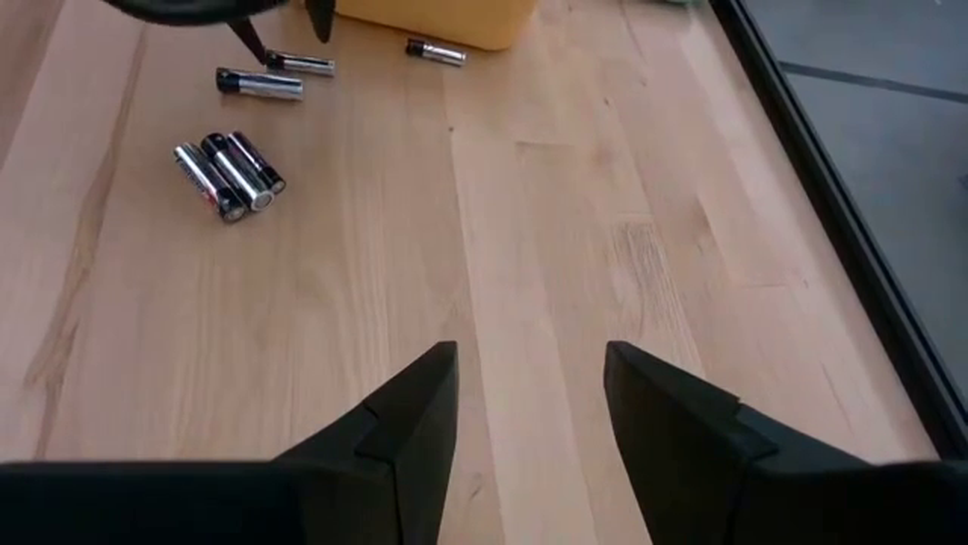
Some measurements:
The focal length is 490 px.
Euclidean distance to the small dark battery at (192, 161) from fingertips	240 mm.
the silvery battery at (236, 82) lateral offset from jaws	163 mm left.
fingertip approach distance the silvery battery at (236, 82)	225 mm.
